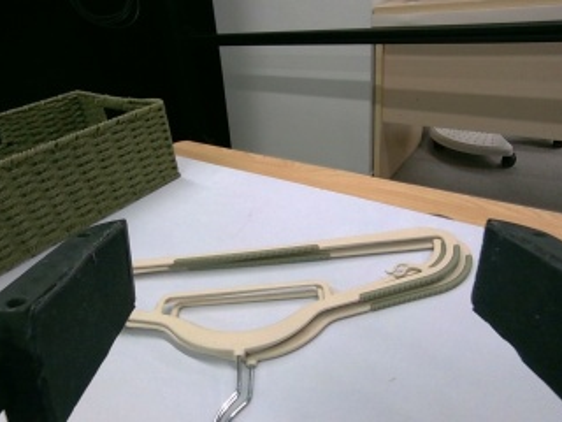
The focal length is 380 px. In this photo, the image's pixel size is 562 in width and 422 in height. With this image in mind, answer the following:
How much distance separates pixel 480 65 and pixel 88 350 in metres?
1.467

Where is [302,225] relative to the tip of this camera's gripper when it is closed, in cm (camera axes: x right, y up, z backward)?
(2.0, -1.1, -33.6)

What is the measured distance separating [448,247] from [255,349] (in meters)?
0.215

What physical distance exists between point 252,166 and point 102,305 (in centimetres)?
58.2

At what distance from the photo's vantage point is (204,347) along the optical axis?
0.995ft

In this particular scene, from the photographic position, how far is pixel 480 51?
4.087 feet

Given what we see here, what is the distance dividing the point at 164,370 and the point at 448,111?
1.387 meters

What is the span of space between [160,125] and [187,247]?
0.211 metres

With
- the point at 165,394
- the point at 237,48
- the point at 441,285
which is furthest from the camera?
the point at 237,48

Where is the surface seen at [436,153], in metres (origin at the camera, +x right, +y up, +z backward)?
(0.779, 0.287, -1.941)

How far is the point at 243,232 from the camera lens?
0.449 m

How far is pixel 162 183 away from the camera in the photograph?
573mm

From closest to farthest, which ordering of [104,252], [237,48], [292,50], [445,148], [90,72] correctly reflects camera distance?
[104,252], [90,72], [292,50], [237,48], [445,148]

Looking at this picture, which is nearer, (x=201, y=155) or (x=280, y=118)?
(x=201, y=155)

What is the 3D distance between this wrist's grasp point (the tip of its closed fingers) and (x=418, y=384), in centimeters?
21.2

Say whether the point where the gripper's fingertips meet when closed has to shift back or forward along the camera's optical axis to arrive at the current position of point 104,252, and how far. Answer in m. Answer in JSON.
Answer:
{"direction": "back", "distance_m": 0.032}

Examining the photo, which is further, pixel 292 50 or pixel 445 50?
pixel 292 50

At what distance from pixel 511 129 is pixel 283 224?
1.186 metres

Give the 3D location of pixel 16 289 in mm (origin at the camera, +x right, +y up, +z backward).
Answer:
(-45, -13, -62)

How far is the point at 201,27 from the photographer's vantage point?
1399mm

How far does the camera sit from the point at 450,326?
305 mm

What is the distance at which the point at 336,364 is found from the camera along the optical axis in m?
0.287

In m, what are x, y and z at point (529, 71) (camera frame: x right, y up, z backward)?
(0.766, 0.431, -1.194)

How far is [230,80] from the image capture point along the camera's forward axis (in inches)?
72.20

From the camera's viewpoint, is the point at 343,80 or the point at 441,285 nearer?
the point at 441,285

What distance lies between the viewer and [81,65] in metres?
1.092

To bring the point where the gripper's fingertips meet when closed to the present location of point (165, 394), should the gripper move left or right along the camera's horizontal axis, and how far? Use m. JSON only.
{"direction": "left", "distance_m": 0.090}
